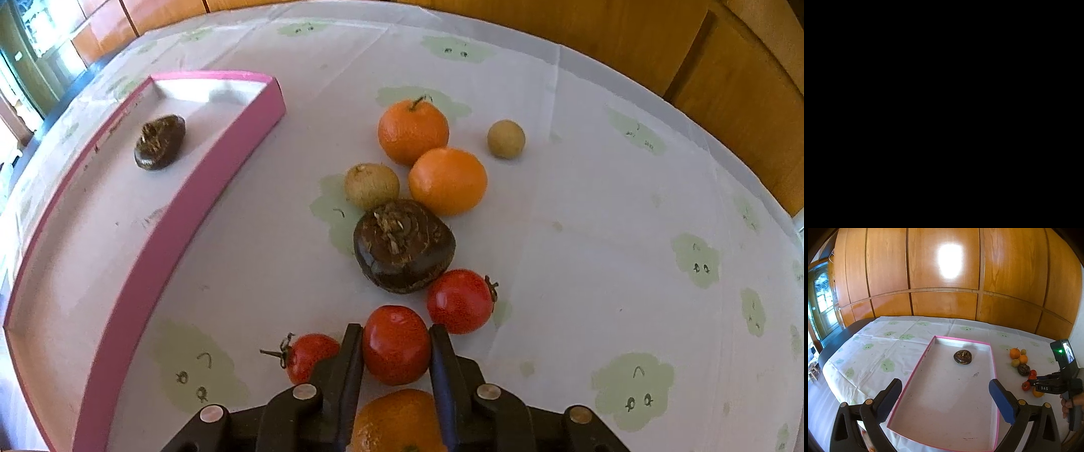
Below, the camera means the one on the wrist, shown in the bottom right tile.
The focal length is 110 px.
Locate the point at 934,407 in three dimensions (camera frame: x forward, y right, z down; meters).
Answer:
(0.191, -0.022, 0.120)

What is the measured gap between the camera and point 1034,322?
429 millimetres

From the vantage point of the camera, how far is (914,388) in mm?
224

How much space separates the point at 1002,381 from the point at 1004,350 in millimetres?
142

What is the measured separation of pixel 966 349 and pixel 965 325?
179mm

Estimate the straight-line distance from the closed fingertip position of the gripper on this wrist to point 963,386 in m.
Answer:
0.122

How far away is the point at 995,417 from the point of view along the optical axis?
0.494 feet

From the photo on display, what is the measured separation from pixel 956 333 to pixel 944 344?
9.7cm

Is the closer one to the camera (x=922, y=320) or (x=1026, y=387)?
(x=1026, y=387)

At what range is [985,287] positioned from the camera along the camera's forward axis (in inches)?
16.42

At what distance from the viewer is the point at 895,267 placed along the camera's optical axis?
16.98 inches

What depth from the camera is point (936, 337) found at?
1.141 feet

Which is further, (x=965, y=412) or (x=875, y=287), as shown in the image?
(x=875, y=287)

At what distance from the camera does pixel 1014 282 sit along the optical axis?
1.140 feet

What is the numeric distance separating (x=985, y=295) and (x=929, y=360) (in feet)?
1.334

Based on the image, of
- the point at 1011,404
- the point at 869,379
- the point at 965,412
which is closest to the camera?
the point at 1011,404

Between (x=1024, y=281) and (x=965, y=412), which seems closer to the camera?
(x=965, y=412)

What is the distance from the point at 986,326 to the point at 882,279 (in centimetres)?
69.0

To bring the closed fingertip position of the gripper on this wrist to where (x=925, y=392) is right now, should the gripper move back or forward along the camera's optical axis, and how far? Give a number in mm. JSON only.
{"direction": "forward", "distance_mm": 86}

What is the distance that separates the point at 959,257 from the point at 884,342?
1.671ft

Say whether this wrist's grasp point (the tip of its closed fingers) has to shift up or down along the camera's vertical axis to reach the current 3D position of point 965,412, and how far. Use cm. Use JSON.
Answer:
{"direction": "down", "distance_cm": 9.5}

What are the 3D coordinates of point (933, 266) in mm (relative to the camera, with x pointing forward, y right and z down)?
(409, -56, -403)

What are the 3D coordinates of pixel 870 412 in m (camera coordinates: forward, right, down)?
(0.049, -0.052, 0.045)

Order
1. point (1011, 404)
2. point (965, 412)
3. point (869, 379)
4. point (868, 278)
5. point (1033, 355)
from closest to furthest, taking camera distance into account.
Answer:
point (1011, 404), point (965, 412), point (869, 379), point (1033, 355), point (868, 278)

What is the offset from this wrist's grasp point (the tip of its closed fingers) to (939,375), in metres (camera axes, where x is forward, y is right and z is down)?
(0.127, -0.013, 0.033)

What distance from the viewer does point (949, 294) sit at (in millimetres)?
487

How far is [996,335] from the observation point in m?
0.415
